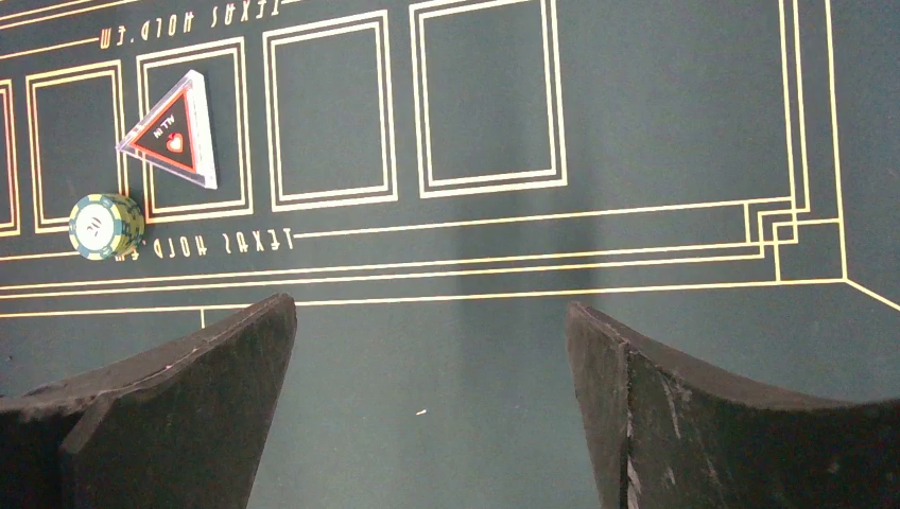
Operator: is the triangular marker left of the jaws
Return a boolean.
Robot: True
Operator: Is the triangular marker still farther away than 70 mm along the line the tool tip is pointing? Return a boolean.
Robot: True
